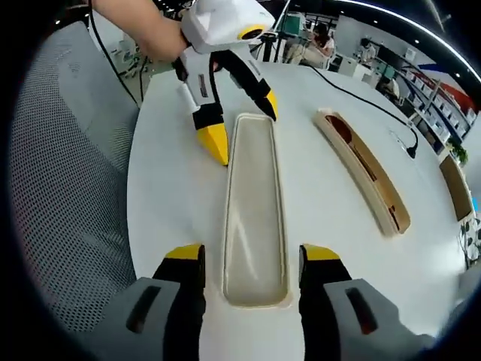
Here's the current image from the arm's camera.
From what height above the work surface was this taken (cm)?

14.0

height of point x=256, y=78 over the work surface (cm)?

6.8

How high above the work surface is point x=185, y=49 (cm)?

11.6

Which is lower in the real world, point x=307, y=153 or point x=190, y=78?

point x=307, y=153

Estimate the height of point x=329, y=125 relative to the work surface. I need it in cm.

2.2

